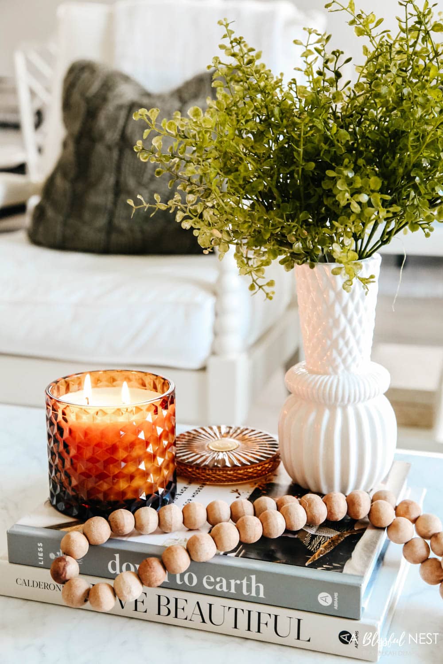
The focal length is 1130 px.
Work out how long the white ceramic vase is. around 187 millimetres
gripper aperture needed for the amber glass candle jar? It measures about 103 millimetres.
What's the camera depth reading for the white ceramic vase? I'd estimate 936 millimetres.
Estimate how far from the lens the amber glass candle jar is. The amber glass candle jar sits about 893 millimetres away.
